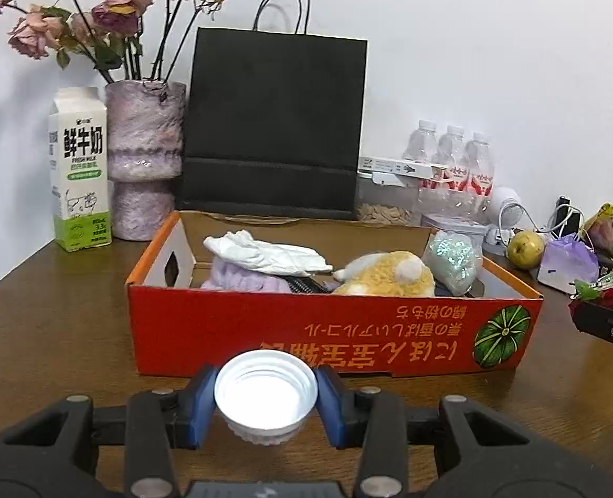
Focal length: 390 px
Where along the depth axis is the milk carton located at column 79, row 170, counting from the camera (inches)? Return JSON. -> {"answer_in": 18.0}
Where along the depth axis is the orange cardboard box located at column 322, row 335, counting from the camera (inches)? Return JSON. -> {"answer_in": 10.1}
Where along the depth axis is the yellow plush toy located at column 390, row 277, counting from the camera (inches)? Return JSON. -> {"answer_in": 11.3}
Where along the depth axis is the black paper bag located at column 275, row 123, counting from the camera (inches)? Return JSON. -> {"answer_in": 21.2}
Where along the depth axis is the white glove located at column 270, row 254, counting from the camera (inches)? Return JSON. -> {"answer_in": 13.1}
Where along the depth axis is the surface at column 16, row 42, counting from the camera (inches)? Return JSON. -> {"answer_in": 12.9}
